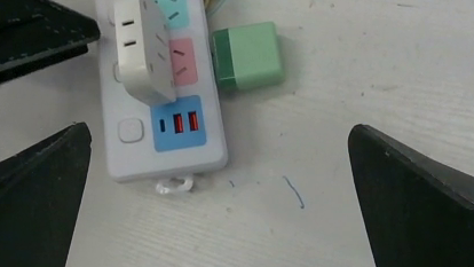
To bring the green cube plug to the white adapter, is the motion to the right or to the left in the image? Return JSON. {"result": "left"}
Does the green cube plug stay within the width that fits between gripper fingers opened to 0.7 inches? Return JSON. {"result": false}
